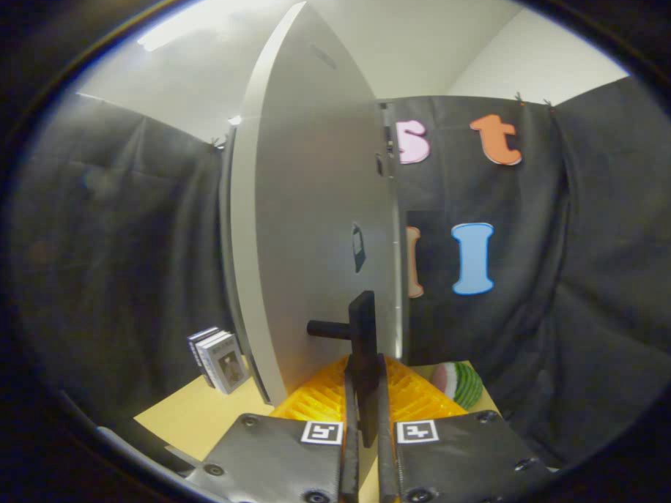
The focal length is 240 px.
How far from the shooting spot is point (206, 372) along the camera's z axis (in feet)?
2.171

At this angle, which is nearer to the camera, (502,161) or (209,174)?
(502,161)

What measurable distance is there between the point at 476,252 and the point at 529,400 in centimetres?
92.2

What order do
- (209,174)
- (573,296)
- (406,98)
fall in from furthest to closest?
(209,174), (406,98), (573,296)

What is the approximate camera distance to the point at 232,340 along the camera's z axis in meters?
0.747

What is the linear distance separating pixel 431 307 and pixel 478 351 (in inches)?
11.95

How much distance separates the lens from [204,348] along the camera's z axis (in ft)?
2.049

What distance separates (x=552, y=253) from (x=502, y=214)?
251 millimetres

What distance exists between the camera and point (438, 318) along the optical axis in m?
0.776

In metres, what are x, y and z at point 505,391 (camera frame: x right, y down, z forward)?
(0.755, 0.741, 0.706)

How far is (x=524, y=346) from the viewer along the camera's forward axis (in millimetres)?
660

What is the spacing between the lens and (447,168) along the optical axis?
68.6 cm

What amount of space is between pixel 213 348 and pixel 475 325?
3.007 feet

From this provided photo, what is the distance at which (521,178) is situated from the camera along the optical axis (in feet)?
1.901

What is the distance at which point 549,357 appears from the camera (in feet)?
1.925

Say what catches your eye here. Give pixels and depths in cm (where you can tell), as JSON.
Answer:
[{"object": "watermelon slice", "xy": [459, 383], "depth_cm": 52.1}, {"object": "tan table", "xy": [194, 421]}, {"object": "yellow ribbed rack", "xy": [333, 403]}, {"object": "door handle", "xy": [362, 340]}, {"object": "shoe cabinet door", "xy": [319, 230]}]

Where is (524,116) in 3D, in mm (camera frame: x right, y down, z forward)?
(642, -583, 514)

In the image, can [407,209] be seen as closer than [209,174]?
Yes
